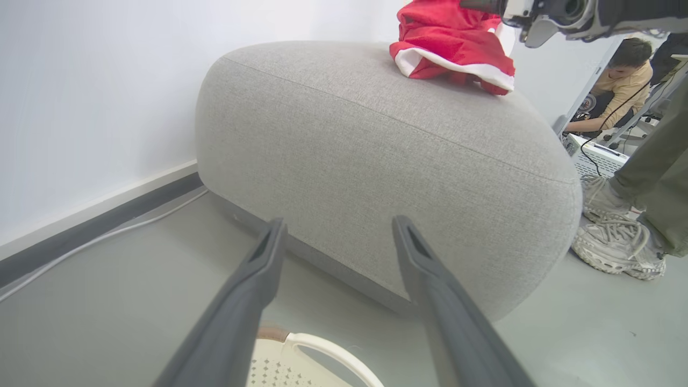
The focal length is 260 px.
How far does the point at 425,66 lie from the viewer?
1.138 feet

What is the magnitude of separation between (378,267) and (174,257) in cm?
36.8

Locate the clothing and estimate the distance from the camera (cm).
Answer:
[451,42], 33.6 cm

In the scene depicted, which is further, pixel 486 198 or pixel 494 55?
pixel 494 55

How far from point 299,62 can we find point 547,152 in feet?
1.07

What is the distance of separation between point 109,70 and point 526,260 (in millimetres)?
624

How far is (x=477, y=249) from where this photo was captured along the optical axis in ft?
0.95

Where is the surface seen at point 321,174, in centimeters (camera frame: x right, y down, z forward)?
(-3.2, -3.9, 33.6)

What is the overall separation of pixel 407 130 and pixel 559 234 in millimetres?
199

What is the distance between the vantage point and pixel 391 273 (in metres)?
0.35

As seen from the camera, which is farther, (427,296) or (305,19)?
(305,19)

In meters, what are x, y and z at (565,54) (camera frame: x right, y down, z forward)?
(1.098, -0.756, 1.251)

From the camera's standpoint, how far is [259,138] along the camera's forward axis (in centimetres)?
35.5

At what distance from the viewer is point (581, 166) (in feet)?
3.75

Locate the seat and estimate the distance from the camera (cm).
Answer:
(375, 162), 30.3 cm

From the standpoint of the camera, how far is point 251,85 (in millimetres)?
345

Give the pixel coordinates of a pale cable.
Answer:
(108,234)

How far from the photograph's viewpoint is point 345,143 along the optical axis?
0.31 metres

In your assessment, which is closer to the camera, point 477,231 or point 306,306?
point 477,231

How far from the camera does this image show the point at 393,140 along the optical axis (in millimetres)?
295
